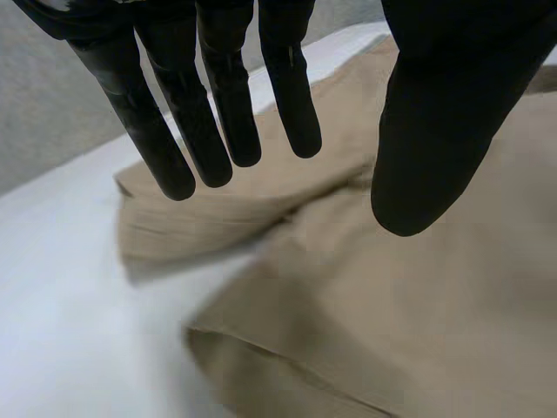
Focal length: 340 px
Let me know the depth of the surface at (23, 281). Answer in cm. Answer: 35.9
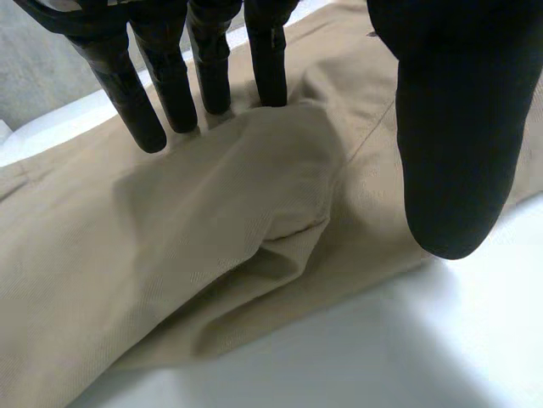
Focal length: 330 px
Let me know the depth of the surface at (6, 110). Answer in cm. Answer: 58.6
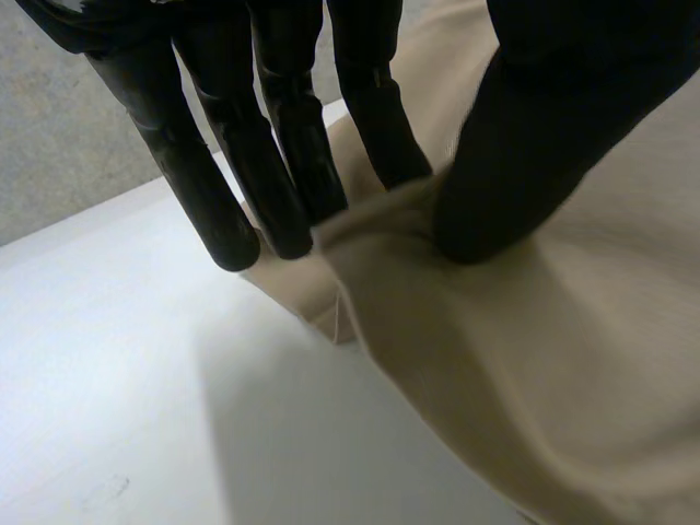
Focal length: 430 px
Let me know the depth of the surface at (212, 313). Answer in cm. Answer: 30.4
